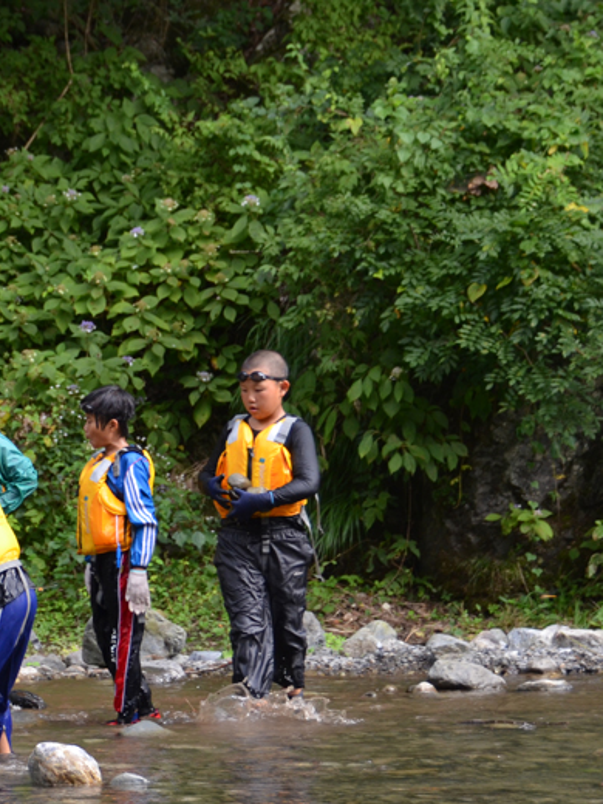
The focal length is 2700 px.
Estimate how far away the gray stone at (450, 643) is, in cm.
1923.4
